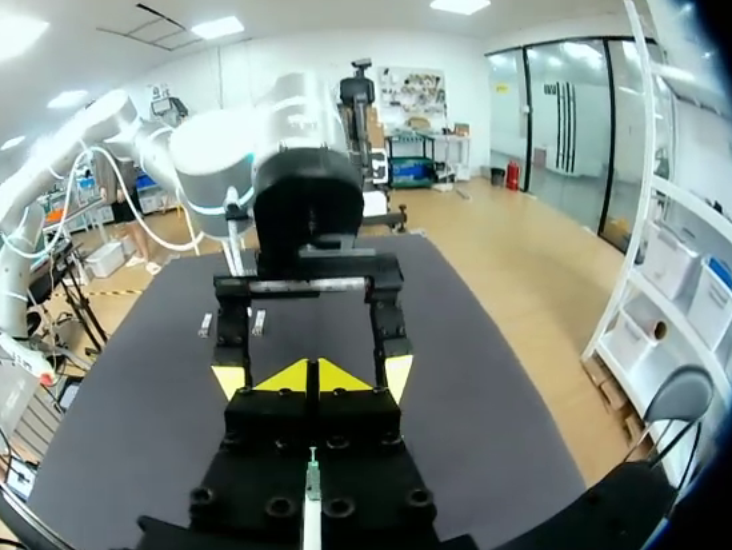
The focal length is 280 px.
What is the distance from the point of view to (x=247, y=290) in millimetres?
180

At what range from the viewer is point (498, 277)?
1879 mm

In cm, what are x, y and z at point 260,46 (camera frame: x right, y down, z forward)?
(-132.3, -317.6, 273.1)

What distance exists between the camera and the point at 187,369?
335 mm

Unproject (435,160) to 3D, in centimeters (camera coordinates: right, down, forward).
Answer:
(105.1, -163.0, 378.6)

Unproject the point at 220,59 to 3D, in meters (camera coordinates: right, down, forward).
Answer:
(-1.918, -3.048, 2.691)

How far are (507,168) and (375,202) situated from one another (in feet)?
9.206

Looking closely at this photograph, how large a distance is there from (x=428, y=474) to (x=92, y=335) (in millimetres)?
1848

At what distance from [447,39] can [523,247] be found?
3436 mm

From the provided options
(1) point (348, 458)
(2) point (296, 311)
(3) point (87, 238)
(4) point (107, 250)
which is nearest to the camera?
(1) point (348, 458)

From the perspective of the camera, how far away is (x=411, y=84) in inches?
135.00

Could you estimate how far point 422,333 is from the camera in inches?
16.17

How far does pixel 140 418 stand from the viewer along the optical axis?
24.7cm

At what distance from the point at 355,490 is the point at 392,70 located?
14.462 ft

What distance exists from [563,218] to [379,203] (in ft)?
7.953

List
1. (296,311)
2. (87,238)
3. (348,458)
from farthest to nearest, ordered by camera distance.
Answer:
(87,238) → (296,311) → (348,458)

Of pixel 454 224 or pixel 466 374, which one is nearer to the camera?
pixel 466 374

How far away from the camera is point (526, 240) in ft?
7.667

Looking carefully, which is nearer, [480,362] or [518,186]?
[480,362]

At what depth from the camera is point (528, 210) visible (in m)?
3.052

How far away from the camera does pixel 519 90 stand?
310.7 cm

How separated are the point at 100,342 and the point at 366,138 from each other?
2631mm
